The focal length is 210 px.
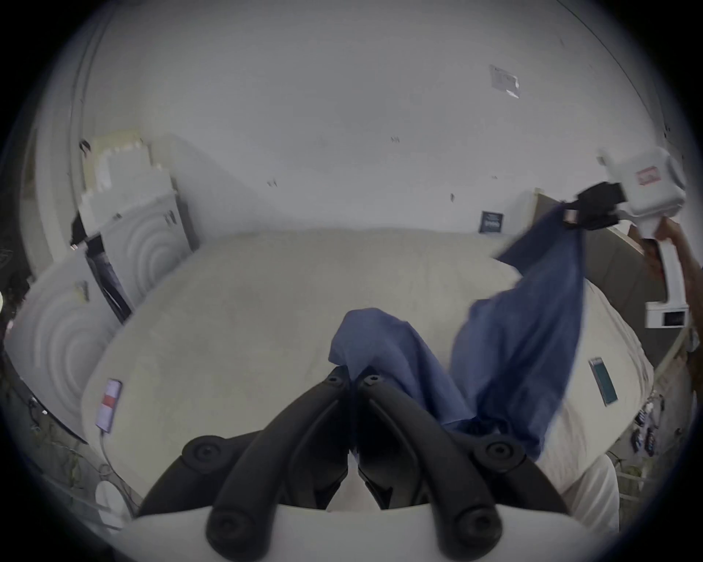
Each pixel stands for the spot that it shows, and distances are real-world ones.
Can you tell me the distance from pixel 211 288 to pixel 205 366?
1.092 feet

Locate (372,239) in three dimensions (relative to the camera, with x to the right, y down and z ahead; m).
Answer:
(0.096, -0.194, 0.939)

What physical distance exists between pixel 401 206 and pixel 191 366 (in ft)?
3.686

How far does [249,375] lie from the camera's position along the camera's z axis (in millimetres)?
379

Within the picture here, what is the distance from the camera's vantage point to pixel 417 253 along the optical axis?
813 millimetres

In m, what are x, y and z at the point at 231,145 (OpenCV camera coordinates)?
(-0.648, -0.737, 0.847)

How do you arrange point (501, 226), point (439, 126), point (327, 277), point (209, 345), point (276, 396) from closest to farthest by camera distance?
point (276, 396), point (209, 345), point (327, 277), point (439, 126), point (501, 226)

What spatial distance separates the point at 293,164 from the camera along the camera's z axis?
935 mm

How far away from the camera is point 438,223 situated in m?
1.104

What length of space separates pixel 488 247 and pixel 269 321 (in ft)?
3.222

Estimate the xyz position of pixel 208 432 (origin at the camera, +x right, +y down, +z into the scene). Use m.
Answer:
(-0.271, 0.286, 0.264)

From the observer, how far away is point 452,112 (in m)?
0.753

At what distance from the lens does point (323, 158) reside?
924 millimetres

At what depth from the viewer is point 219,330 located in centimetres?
47.7

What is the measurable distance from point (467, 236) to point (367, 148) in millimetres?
684

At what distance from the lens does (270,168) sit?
0.939m

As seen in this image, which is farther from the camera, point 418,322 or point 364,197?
point 364,197

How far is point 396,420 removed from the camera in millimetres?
63

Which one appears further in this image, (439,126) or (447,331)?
(439,126)

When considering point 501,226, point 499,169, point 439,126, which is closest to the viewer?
point 439,126

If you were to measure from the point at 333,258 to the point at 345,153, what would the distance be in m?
0.568

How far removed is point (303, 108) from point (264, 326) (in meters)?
1.002

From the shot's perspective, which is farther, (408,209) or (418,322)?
(408,209)
